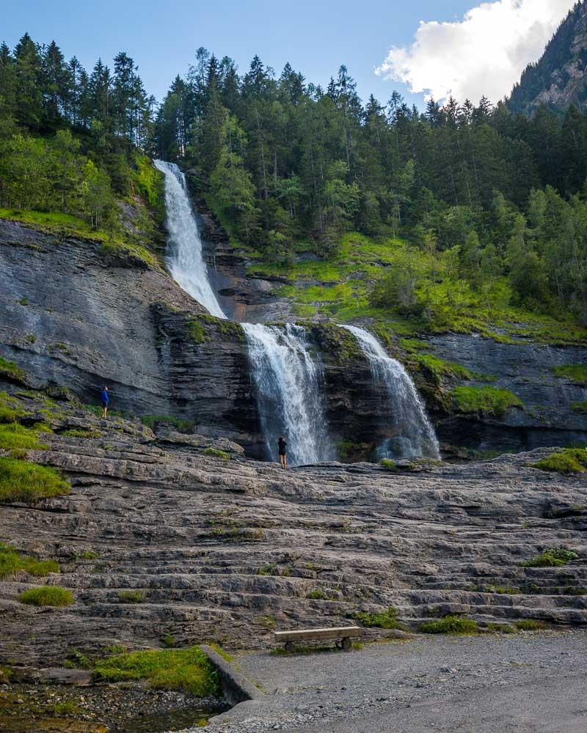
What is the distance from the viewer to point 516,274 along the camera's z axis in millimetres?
55344

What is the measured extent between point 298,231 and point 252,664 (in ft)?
194

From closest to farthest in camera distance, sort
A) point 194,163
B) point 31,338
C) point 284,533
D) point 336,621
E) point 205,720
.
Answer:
1. point 205,720
2. point 336,621
3. point 284,533
4. point 31,338
5. point 194,163

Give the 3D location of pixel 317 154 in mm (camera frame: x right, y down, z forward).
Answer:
(2813, -25060, 71000)

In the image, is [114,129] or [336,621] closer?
[336,621]

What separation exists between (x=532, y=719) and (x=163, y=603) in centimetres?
836

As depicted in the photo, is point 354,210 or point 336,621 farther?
point 354,210

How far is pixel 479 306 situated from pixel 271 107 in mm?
44170

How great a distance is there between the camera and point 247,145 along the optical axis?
7375 centimetres

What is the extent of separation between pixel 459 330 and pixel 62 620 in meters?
37.6

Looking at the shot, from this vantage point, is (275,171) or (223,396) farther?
(275,171)

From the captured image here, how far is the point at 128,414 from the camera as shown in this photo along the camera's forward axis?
32.0 meters

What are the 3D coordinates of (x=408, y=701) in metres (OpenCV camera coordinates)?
(1.51, 4.42, 7.93)

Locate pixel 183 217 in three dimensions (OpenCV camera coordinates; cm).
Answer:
(-1108, -1499, 6041)

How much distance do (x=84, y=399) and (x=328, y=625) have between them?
2188 centimetres

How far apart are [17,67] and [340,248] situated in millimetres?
41045

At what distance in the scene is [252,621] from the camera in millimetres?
12633

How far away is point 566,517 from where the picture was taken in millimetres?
20031

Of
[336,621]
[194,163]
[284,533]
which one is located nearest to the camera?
[336,621]

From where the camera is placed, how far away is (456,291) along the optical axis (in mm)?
55000

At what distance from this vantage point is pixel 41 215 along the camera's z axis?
137ft

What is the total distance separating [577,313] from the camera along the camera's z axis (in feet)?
165

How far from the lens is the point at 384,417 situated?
36875 mm
